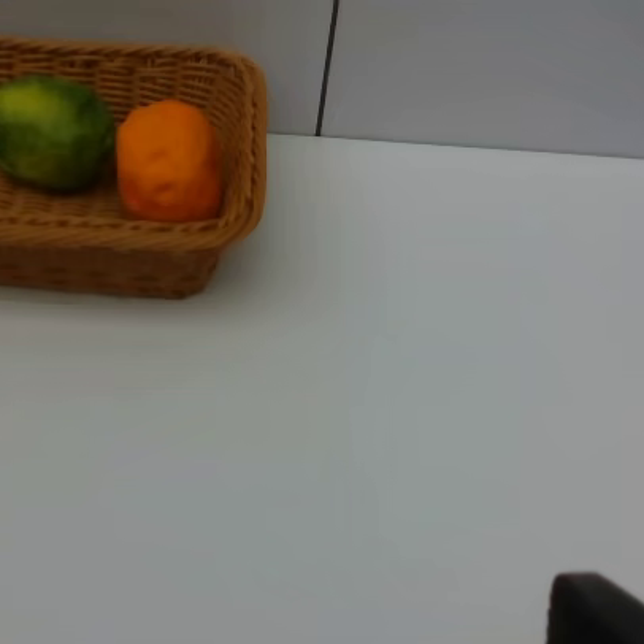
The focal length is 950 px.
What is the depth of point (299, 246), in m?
0.589
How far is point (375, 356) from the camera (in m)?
0.527
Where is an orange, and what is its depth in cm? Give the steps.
Pixel: (168, 143)
Endpoints: (118, 161), (219, 161)
Apparent size = 219 - 118 = 101 px
True size ≈ 5.7 cm
Distance = focal length × true size / apparent size = 950 × 5.7 / 101 = 53.6 cm
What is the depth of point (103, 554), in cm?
43.7
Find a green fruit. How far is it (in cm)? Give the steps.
Pixel: (45, 127)
Endpoints: (34, 183), (53, 78)
Apparent size = √((53 - 34)² + (183 - 78)²) = 107 px
True size ≈ 6.1 cm
Distance = focal length × true size / apparent size = 950 × 6.1 / 107 = 54.2 cm
